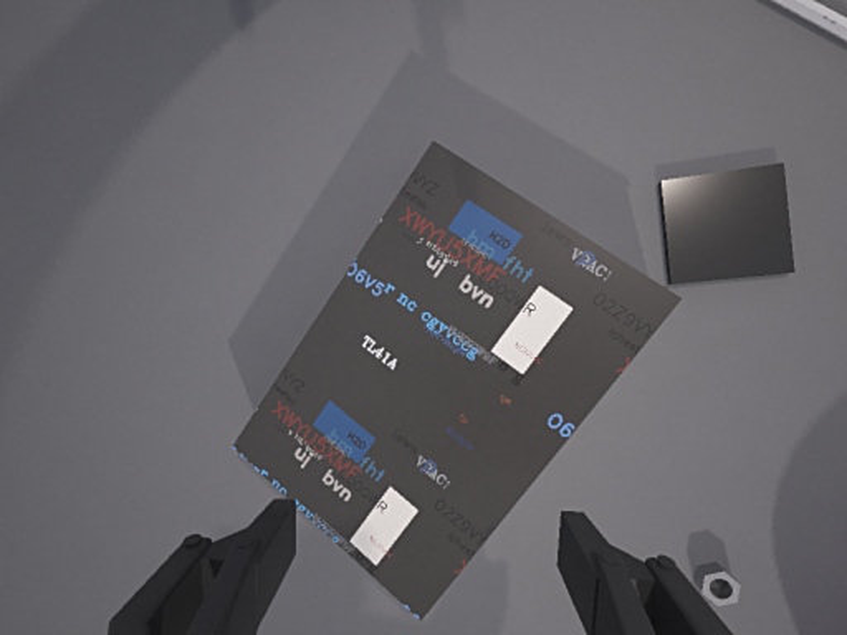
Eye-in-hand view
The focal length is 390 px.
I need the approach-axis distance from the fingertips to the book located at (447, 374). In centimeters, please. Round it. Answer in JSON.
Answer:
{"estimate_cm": 8}
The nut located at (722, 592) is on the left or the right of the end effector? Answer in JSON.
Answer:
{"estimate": "right"}
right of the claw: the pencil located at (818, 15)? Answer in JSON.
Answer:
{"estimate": true}
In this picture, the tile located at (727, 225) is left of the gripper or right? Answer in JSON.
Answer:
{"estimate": "right"}
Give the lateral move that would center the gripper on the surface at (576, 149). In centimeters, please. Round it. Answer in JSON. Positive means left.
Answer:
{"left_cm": -8}
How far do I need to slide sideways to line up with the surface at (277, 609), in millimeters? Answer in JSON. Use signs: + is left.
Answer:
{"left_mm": 104}
